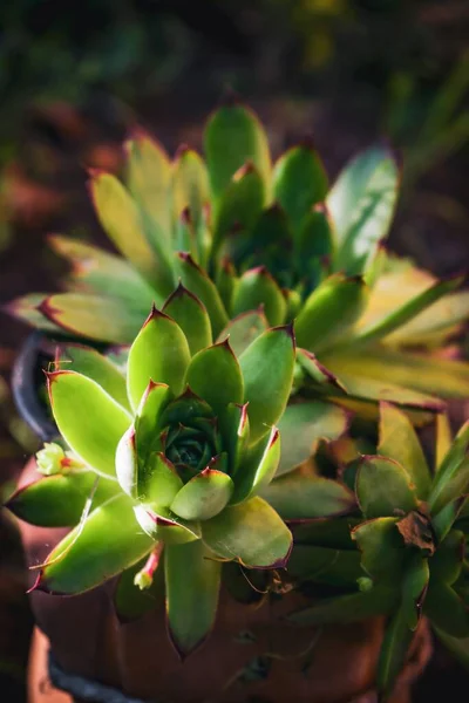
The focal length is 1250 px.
Find the true width of the green succulent rosette at pixel (167, 462). I need it in cm.
8.6
Let me know whether the fleshy leaf at pixel (362, 207) exceeds 1 centimeter in width.
yes
Which lies at a shorter distance from the camera: the fleshy leaf at pixel (362, 207) or the green succulent rosette at pixel (167, 462)?
green succulent rosette
